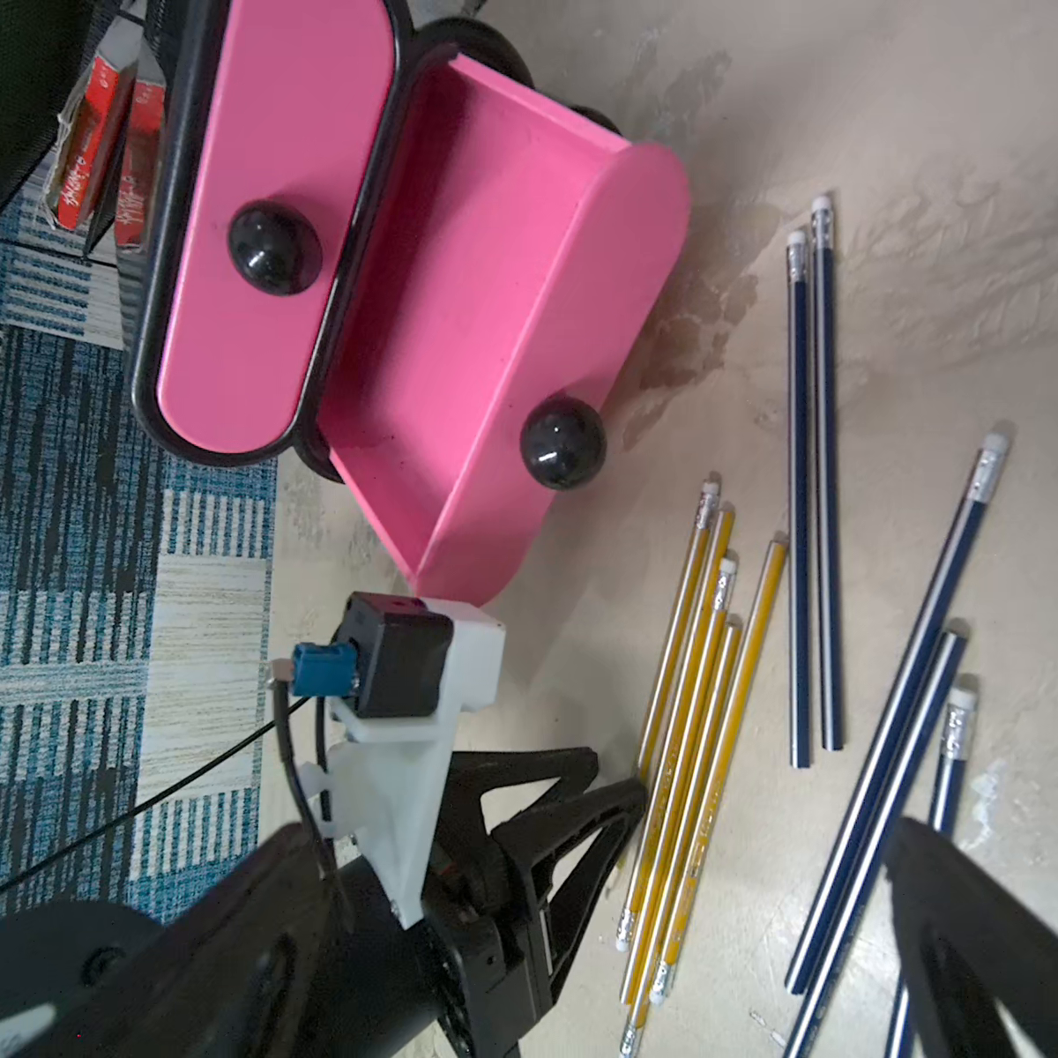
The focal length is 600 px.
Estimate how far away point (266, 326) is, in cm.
24.5
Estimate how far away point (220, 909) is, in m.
0.074
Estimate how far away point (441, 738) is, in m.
0.189
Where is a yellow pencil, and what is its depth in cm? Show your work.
Position in the image: (674, 931)
Opposite edges: (655, 1002), (780, 534)
Span in the image = sqrt((780 - 655)**2 + (1002 - 534)**2) = 484 px
Real span ~ 19.4 cm
Distance = focal length * real span / span in the image = 600 * 19.4 / 484 = 24.0 cm
